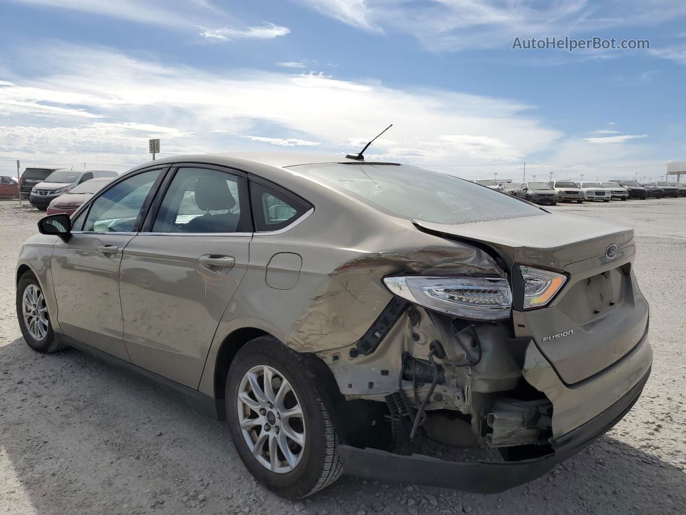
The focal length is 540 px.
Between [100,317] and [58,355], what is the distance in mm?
1286

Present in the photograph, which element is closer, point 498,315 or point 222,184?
point 498,315

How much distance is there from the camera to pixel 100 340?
12.4 ft

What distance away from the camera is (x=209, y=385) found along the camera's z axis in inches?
113

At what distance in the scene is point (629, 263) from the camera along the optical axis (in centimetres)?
279

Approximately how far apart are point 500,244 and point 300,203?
3.20 feet

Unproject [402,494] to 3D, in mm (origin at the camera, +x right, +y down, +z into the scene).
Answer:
(295, 1171, 2668)

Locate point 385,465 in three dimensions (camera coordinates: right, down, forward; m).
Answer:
(0.17, 0.86, 2.24)

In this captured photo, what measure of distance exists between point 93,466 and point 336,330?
1.69 m

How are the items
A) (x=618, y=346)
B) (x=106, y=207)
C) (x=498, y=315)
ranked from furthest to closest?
(x=106, y=207) > (x=618, y=346) > (x=498, y=315)

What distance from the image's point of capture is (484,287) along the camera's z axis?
6.75ft

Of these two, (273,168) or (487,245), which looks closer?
(487,245)

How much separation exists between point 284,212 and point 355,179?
1.49ft

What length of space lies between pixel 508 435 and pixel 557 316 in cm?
51

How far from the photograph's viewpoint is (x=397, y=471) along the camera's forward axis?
7.29 ft

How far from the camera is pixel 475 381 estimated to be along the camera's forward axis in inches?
80.1

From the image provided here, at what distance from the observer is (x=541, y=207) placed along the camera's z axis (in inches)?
134

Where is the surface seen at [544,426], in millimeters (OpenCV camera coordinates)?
(792, 666, 2127)

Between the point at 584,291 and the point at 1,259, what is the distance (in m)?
10.1

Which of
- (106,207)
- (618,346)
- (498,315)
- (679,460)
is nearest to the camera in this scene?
(498,315)

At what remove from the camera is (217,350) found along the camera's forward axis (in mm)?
2777

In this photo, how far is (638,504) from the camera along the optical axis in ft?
8.41

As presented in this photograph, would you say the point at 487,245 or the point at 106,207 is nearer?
the point at 487,245
